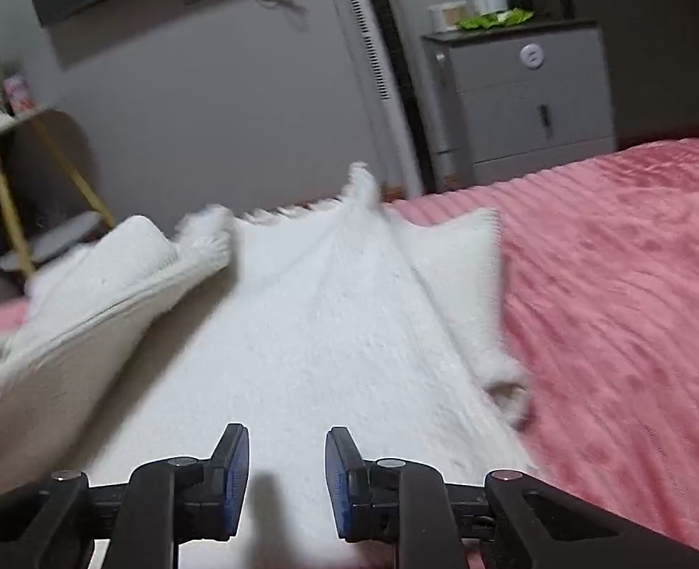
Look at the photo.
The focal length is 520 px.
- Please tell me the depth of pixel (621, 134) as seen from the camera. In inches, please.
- Pixel (621, 134) sits about 62.8 in away.
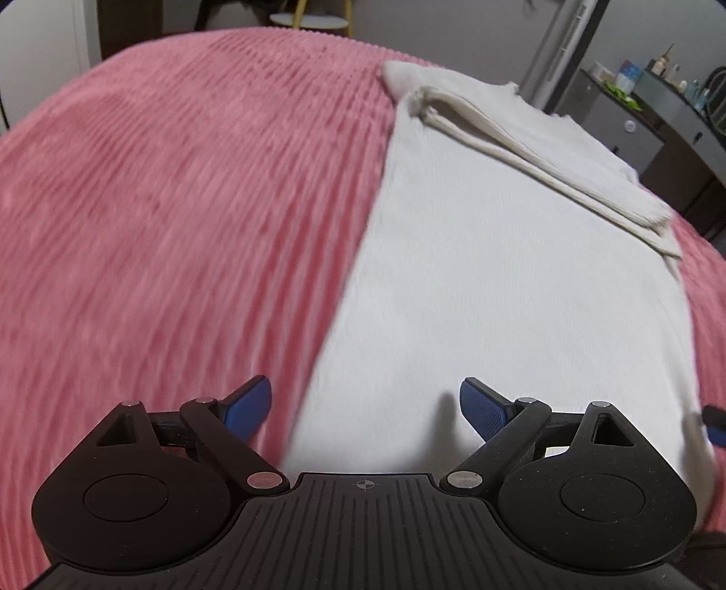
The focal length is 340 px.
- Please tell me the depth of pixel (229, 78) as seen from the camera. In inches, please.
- Pixel (229, 78) sits about 12.2 in away.
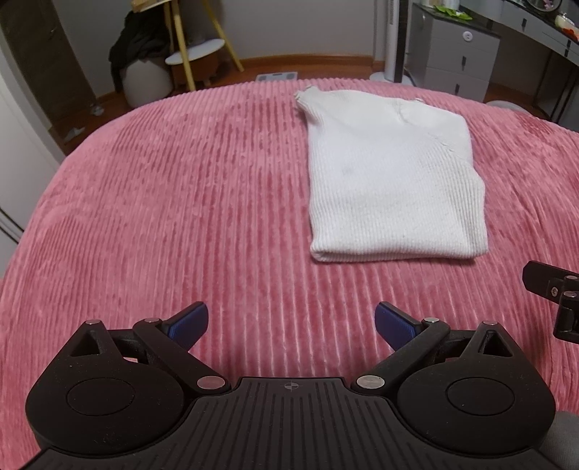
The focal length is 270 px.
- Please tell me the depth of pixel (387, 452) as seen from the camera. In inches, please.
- Pixel (387, 452) sits about 1.5 in away.
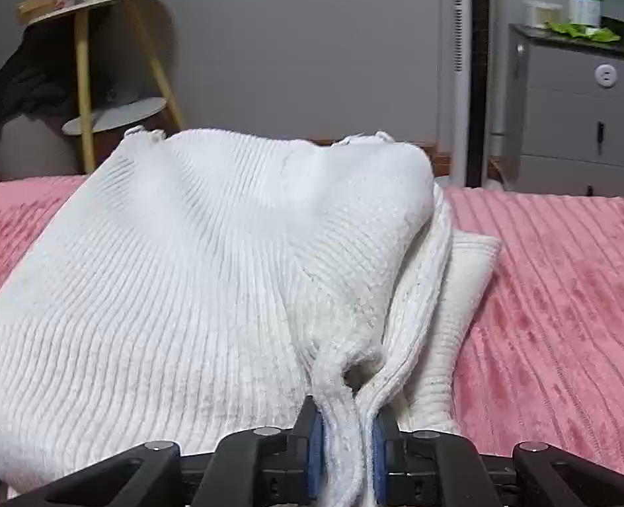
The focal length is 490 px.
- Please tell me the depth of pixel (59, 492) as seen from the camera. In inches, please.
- Pixel (59, 492) sits about 2.7 in away.
